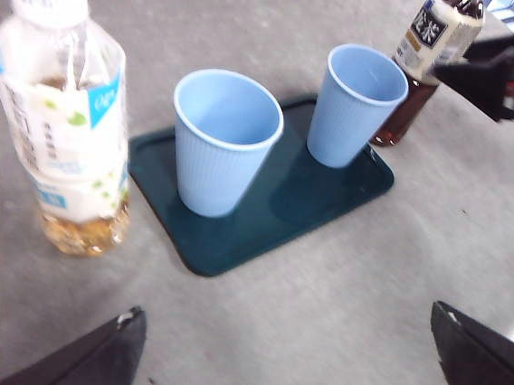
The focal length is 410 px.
(1) Looking at this photo directly, which side of the picture is the blue cup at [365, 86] on, right or left?
Solution: right
(2) After a quarter turn counterclockwise, is the bottle at [59, 63] above or below the blue cup?
Solution: below
(3) Suppose the bottle at [59, 63] and the blue cup were aligned directly in front of the lens, one behind the other. Which would hide the other, the blue cup or the bottle at [59, 63]?
Solution: the bottle
(4) At a constant speed, which of the blue cup or the bottle at [59, 63] would the camera reach later if heading straight for it?
Solution: the blue cup
